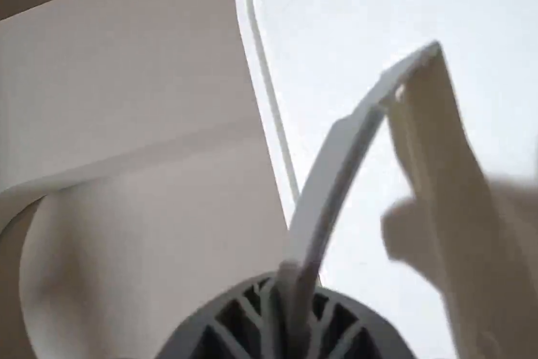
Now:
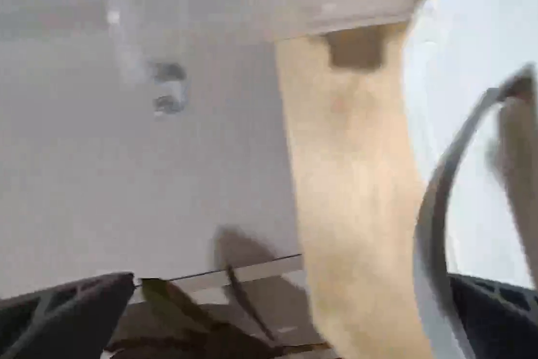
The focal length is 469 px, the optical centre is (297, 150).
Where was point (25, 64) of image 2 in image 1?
[237, 168]
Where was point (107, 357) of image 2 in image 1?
out of view
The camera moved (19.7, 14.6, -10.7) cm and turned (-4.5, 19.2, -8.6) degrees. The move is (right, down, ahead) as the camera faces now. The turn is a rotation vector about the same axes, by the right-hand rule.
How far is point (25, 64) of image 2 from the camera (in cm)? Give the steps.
Same point in image 1: (237, 168)
Lens distortion: too large to triangulate
Depth: about 132.3 cm
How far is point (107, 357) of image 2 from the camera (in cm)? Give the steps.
Same point in image 1: out of view, so can't triangulate
Depth: about 112.2 cm
